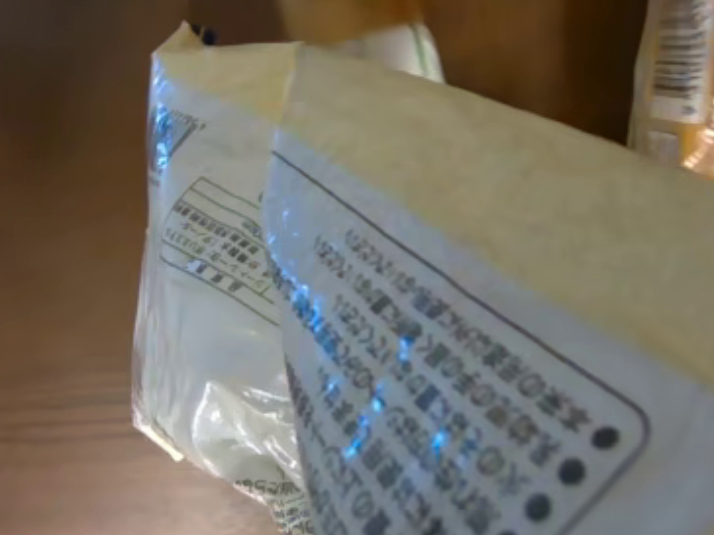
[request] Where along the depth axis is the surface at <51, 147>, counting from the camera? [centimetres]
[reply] Roughly 35.0 cm.
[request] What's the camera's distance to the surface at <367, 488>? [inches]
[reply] The depth is 2.6 in.
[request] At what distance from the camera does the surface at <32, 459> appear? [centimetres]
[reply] It's about 42.4 cm away.
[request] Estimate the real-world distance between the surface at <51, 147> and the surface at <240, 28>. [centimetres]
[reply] Best guess: 13.6 cm.
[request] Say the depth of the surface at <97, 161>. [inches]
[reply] That's 13.3 in.
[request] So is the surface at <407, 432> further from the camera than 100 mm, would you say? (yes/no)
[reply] No.
